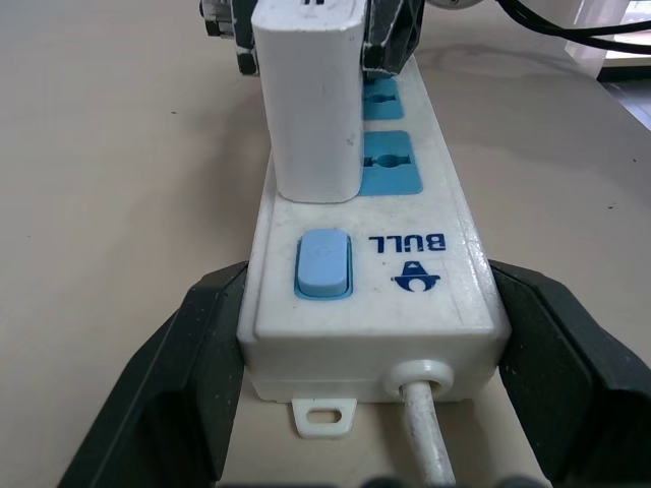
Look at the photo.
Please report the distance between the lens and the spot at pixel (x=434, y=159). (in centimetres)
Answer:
Its depth is about 12.1 centimetres.
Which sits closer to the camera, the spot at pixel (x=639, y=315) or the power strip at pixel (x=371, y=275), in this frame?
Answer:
The power strip at pixel (x=371, y=275).
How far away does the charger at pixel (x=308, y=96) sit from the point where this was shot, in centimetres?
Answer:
Depth: 8.4 centimetres.
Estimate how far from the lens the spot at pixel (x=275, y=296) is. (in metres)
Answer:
Looks like 0.087 metres.
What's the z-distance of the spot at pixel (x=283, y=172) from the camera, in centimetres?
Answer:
Its depth is about 10.3 centimetres.
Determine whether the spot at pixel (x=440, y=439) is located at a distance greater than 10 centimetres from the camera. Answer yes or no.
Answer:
No.
